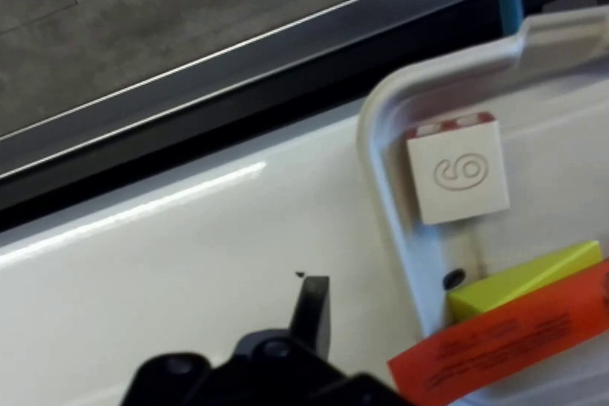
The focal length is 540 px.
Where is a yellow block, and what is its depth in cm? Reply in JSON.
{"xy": [523, 285], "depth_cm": 21.1}
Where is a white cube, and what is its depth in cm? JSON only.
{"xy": [458, 174], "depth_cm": 19.1}
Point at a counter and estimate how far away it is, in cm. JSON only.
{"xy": [176, 285], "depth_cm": 24.4}
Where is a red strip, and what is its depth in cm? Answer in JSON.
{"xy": [576, 315], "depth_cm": 20.7}
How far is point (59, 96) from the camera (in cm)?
103.9
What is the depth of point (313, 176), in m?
0.227
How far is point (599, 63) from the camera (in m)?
0.208
